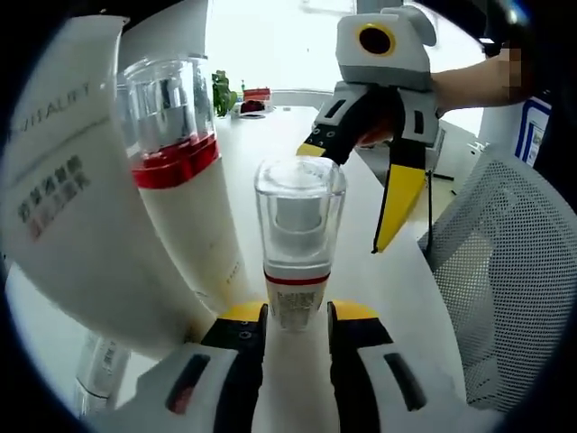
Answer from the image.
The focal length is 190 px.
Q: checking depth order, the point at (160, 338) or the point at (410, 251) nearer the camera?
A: The point at (160, 338).
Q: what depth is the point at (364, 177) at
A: 13.4 inches.
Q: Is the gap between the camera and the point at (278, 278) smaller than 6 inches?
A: Yes.
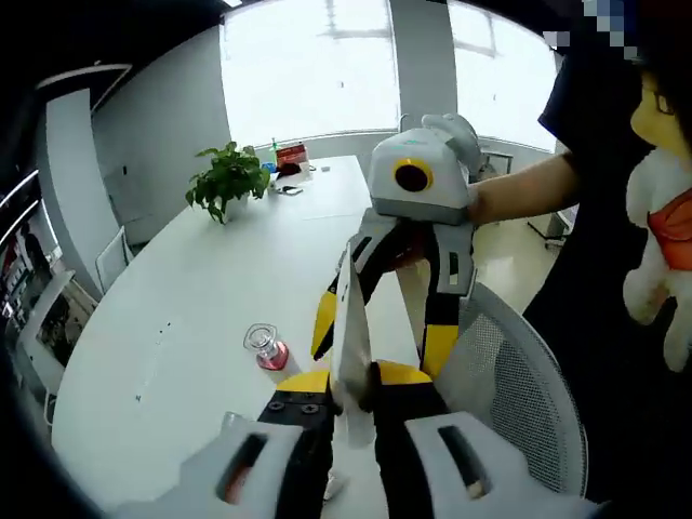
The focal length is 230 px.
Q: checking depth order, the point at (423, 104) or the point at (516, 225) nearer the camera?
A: The point at (423, 104).
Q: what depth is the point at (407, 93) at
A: 71.4 inches.
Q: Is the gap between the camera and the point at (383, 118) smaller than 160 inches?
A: Yes.
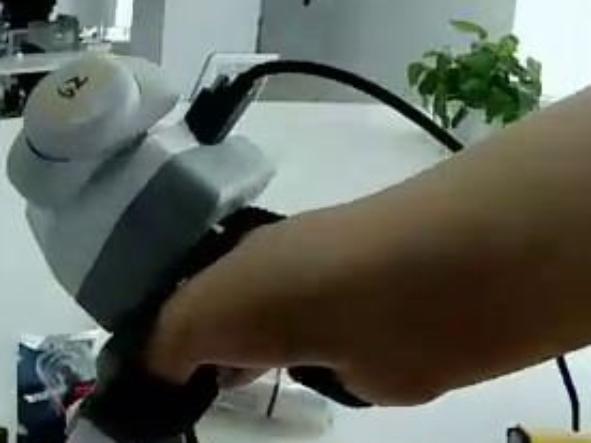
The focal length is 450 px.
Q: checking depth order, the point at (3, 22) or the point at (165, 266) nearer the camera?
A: The point at (165, 266).
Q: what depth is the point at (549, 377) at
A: 13.4 inches.
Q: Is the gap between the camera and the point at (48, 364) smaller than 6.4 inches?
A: No.
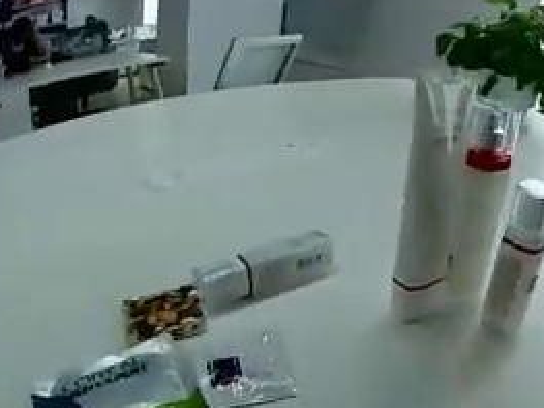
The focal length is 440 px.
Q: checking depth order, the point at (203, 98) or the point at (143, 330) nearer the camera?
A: The point at (143, 330).
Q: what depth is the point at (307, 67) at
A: 151.8 inches.
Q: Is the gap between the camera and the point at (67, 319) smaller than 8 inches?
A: No.
